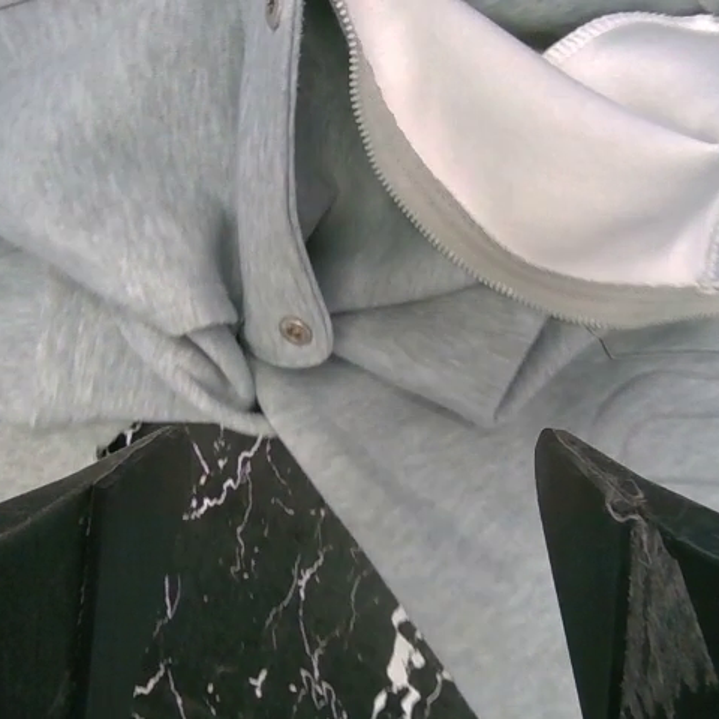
**Question:** Is the metal snap @ 295,333 left or right of the gripper, and by how much? A rough figure will do.
**Answer:** Around 3 centimetres to the left.

**Question:** aligned with the grey outer cloth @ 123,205 within 5 centimetres?
**Answer:** No.

**Question:** The zipper teeth @ 499,288 is on the left or the right of the end effector?
**Answer:** I'd say right.

**Question:** Would a 7 centimetres advance of the TCP along its approach vector fall short of the metal snap @ 295,333?
**Answer:** Yes.

**Question:** how far forward must the claw go to be level with the grey outer cloth
A rough figure will do.
**Answer:** Roughly 13 centimetres.

